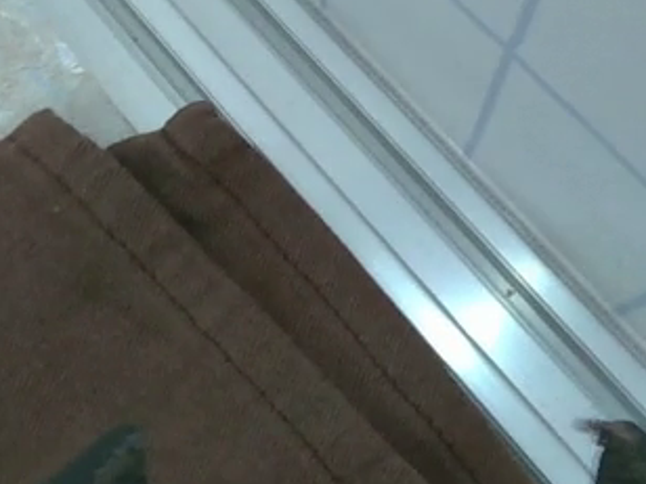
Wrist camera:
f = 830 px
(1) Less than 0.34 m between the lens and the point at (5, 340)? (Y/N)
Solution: Y
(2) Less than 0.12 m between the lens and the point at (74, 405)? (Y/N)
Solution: N
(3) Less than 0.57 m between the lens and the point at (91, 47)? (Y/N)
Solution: Y
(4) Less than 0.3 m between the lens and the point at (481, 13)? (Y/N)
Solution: Y
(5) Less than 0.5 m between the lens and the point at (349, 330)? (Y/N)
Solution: Y
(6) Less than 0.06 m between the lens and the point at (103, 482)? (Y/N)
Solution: N
